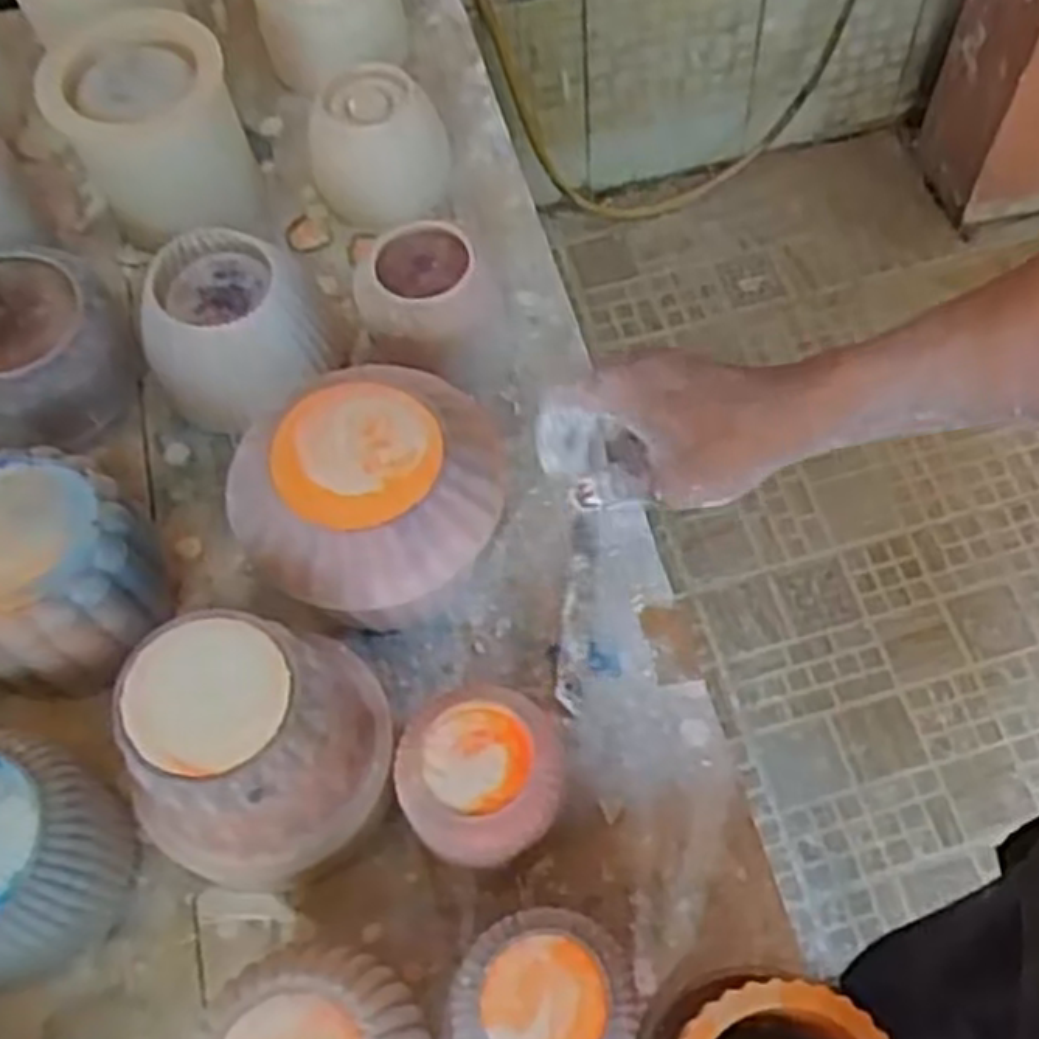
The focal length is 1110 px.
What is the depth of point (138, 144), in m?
0.613
